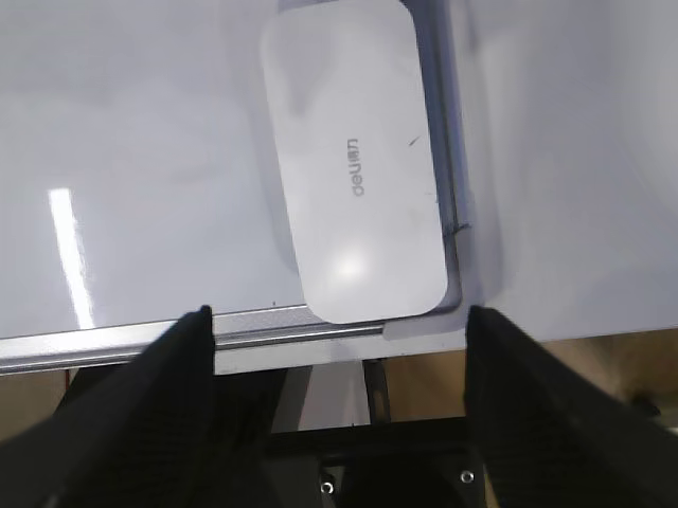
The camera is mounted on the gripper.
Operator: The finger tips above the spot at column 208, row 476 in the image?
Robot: yes
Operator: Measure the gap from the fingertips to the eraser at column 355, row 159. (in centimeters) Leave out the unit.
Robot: 10.1
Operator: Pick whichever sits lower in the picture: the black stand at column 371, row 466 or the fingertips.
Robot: the black stand at column 371, row 466
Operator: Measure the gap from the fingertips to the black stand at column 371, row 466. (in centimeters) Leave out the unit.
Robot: 17.7
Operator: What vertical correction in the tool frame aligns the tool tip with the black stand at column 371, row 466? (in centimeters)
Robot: 14.8 down
